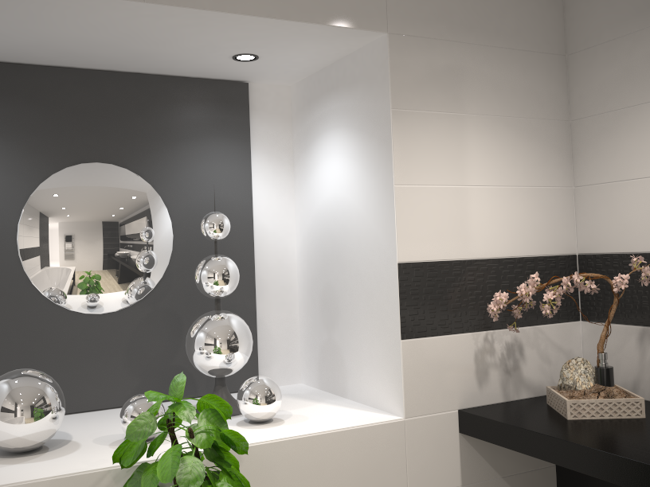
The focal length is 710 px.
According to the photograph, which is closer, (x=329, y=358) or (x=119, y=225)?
(x=119, y=225)

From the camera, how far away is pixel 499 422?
8.08ft

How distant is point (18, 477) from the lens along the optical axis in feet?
6.57

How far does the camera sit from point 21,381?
220 cm

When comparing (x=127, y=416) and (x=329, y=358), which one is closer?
(x=127, y=416)

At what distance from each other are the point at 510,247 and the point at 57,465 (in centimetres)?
180

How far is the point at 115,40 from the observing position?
2.51 metres

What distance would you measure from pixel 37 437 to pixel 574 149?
231 cm

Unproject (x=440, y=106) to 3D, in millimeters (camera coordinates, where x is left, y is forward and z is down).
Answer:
(-439, 2670, -521)

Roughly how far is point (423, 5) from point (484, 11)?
296 millimetres

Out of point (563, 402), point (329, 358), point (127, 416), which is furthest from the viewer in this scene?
point (329, 358)

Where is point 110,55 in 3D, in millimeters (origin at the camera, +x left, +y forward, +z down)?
(830, 2695, -728)

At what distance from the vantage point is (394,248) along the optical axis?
2572 millimetres

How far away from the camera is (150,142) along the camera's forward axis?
117 inches

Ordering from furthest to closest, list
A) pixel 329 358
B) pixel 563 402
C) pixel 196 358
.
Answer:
pixel 329 358 > pixel 196 358 > pixel 563 402

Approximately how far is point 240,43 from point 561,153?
4.58 feet

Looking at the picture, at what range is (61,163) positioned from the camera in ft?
9.20

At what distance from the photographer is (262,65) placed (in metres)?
2.94

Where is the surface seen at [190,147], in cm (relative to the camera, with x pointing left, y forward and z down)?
(59, 306, -42)

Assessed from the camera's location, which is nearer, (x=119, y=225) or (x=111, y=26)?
(x=111, y=26)

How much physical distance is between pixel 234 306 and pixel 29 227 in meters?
0.91

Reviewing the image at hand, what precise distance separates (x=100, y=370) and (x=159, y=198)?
745 mm

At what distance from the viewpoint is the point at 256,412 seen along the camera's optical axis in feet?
8.18
